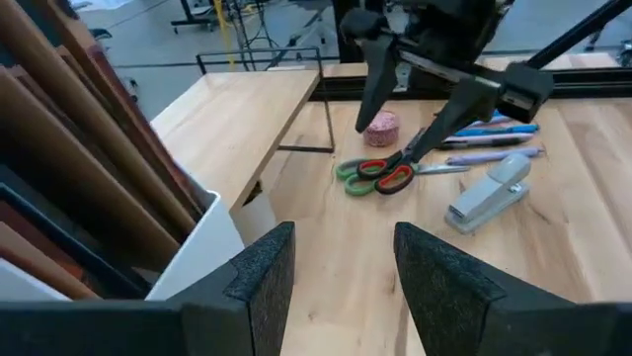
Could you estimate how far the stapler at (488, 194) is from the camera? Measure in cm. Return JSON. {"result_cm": 39.5}
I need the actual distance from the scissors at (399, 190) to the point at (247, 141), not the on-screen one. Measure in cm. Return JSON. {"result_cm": 21.9}
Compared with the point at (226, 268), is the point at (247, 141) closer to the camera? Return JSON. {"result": false}
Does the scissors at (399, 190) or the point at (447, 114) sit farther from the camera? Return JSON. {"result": "scissors at (399, 190)"}
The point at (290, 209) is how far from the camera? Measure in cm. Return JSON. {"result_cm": 47.1}
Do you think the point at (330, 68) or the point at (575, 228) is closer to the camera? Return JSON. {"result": "point at (575, 228)"}
